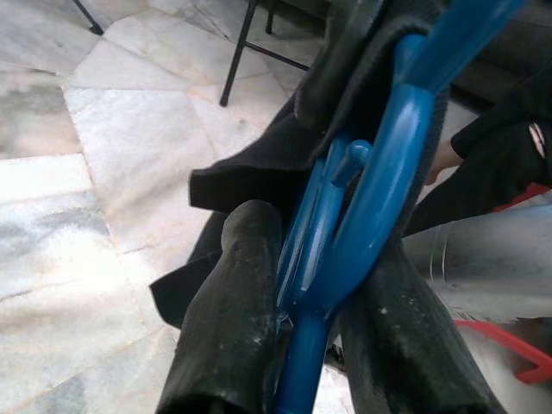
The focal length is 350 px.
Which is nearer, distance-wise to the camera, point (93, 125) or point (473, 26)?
point (473, 26)

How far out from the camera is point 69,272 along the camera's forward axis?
2.348 ft

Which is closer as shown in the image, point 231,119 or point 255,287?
point 255,287

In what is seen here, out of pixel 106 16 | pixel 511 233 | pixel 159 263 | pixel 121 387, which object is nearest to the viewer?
pixel 511 233

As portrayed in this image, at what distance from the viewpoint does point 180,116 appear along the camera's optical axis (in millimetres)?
965

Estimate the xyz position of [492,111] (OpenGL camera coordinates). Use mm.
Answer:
(426, 197, -668)

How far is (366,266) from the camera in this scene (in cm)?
6.2

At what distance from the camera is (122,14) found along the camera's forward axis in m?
1.099

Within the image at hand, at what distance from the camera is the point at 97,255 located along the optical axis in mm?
743

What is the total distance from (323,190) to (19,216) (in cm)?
87.9

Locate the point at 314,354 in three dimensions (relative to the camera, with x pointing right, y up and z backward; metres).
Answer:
(0.008, -0.028, -0.067)

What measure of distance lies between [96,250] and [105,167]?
21.6 cm

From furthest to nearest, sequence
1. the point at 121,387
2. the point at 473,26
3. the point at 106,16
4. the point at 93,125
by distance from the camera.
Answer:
the point at 106,16
the point at 93,125
the point at 121,387
the point at 473,26

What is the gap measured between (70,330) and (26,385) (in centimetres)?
10.5

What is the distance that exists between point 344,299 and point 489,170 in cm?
70.2

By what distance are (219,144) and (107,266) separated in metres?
0.424

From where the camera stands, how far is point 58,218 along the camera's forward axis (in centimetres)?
76.1

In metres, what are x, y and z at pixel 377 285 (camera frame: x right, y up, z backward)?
(0.018, -0.013, -0.062)

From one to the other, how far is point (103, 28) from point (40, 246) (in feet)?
2.369

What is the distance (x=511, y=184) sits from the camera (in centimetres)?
62.2

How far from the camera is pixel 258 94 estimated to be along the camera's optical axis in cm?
107.8

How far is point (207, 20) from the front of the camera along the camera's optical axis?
1.183 m

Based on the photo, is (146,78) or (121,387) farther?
(146,78)
